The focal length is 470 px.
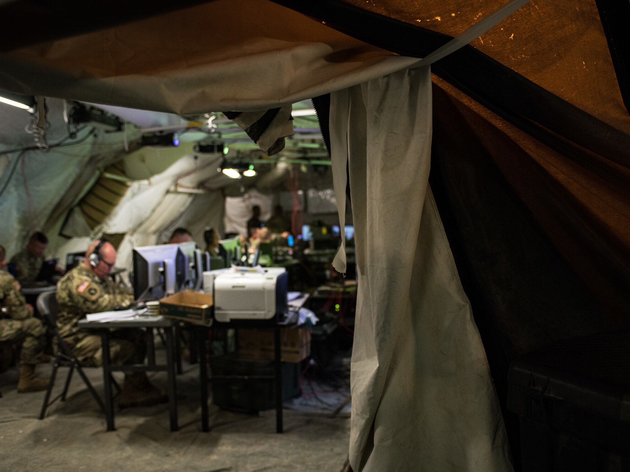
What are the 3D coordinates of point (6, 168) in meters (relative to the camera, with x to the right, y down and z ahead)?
(-3.82, -0.83, 5.81)

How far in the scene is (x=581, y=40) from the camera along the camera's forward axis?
5.04 feet

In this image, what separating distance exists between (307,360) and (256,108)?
424 cm

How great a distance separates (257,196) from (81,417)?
9864 millimetres

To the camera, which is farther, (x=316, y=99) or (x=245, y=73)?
(x=316, y=99)

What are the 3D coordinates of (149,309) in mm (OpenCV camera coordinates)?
(-1432, 639, 4066)

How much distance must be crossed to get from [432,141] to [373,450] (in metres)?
1.07

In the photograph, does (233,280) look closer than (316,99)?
No

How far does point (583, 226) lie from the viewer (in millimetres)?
1640

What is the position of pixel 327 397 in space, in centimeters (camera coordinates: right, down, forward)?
(12, 158, 463)

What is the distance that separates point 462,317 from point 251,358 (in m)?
2.99

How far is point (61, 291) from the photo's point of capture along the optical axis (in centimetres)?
441

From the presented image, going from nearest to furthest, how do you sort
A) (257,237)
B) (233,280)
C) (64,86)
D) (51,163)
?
(64,86), (233,280), (51,163), (257,237)

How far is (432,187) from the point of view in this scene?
1.68m

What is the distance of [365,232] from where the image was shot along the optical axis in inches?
67.5

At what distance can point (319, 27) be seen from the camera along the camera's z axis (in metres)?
1.57

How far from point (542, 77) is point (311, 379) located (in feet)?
13.8

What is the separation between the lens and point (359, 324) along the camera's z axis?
171 cm

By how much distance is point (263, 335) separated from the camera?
4243 mm

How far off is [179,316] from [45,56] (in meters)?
2.82

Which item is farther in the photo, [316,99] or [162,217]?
[162,217]

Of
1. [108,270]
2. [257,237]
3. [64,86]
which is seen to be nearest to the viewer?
[64,86]

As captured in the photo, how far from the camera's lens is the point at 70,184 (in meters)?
7.22
